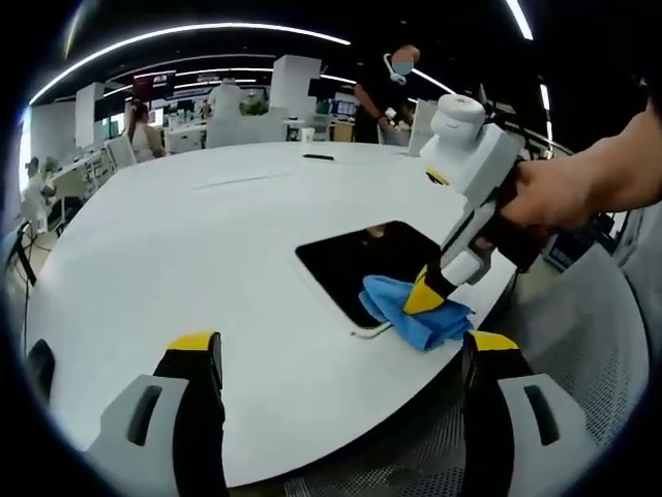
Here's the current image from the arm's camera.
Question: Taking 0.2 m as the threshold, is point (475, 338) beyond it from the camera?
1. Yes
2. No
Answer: 2.

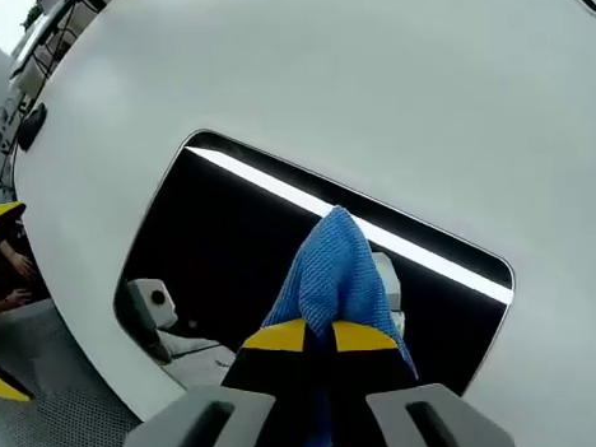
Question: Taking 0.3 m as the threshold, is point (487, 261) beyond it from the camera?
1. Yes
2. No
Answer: 2.

